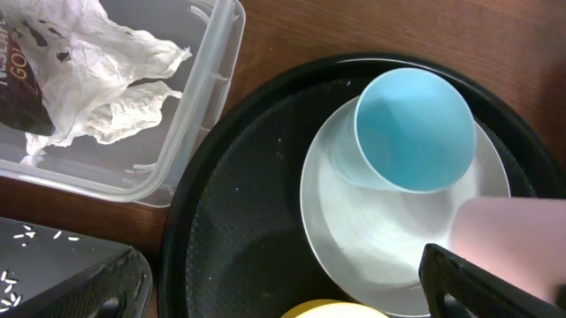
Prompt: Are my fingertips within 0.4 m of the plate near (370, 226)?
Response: Yes.

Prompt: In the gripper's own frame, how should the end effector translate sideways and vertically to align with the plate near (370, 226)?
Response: 0.075 m to the right, 0.088 m down.

